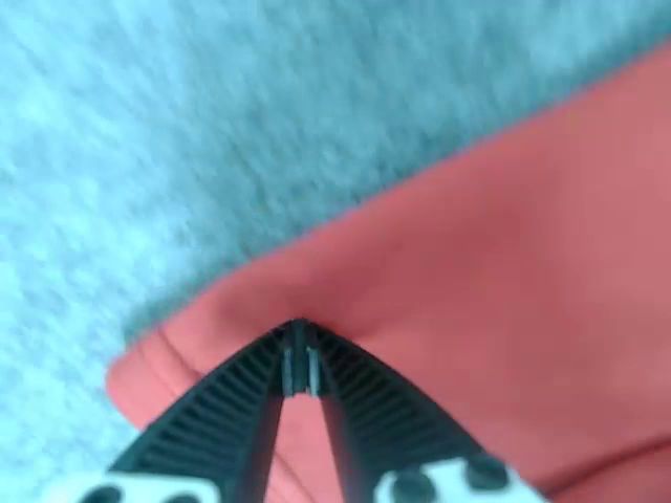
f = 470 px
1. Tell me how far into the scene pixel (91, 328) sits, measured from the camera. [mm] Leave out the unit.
129
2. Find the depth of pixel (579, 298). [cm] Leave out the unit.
12.1
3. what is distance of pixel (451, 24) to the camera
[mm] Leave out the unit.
104
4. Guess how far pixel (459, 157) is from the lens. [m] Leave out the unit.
0.113
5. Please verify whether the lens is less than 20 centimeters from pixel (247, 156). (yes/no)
yes
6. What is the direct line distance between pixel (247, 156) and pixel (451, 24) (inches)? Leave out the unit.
2.2
